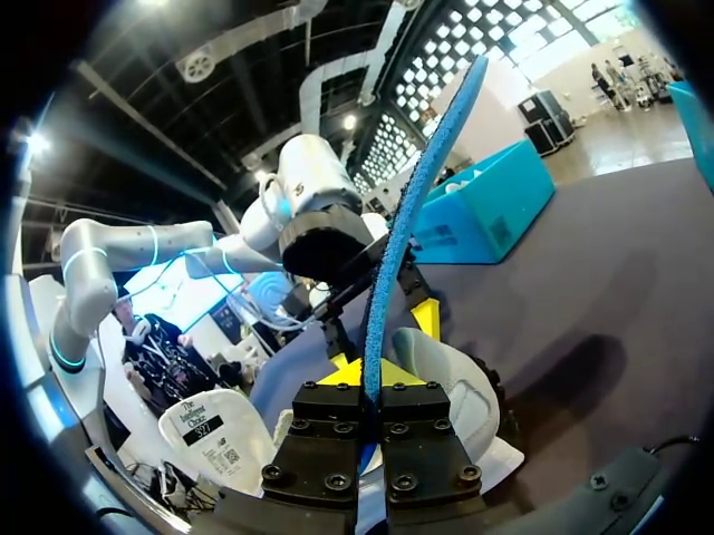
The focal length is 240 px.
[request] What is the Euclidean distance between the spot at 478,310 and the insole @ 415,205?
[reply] About 26.7cm
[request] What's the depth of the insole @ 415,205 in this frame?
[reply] About 7.2cm
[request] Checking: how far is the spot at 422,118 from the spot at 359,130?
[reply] About 227.8cm
